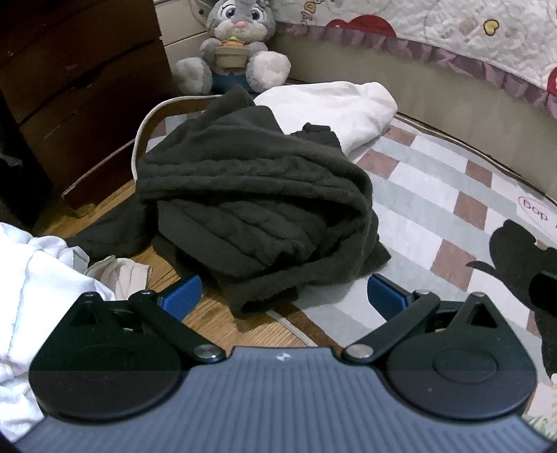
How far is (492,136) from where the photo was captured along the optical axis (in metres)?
0.456

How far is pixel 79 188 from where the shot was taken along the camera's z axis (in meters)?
0.524

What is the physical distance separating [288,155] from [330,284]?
17.7 centimetres

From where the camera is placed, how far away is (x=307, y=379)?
1.99 inches

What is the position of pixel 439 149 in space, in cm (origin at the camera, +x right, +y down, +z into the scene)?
(37.1, -15.9, 51.7)

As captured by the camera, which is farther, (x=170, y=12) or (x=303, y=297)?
(x=170, y=12)

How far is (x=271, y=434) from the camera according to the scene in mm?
36

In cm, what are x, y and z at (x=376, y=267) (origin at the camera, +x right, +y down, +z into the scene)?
(13.8, 7.3, 35.4)

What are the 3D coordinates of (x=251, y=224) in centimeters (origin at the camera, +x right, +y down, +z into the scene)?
(-3.4, 0.8, 30.9)

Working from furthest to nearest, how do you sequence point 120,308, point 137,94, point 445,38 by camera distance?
point 137,94
point 445,38
point 120,308

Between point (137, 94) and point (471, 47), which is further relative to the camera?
point (137, 94)

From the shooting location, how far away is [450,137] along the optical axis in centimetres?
54.2

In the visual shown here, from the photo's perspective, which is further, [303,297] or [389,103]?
[389,103]

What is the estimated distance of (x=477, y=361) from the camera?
0.149 feet

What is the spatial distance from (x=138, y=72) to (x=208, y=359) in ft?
2.115

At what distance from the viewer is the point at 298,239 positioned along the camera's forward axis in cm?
29.5

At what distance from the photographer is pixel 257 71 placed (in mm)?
621

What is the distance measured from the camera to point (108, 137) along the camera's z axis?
1.700ft

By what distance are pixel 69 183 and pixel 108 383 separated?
2.229 feet

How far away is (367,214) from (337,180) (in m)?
0.058

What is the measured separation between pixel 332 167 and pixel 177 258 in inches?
10.96

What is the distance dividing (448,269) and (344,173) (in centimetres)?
22.4

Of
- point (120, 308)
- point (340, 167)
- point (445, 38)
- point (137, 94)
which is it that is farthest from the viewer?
point (137, 94)
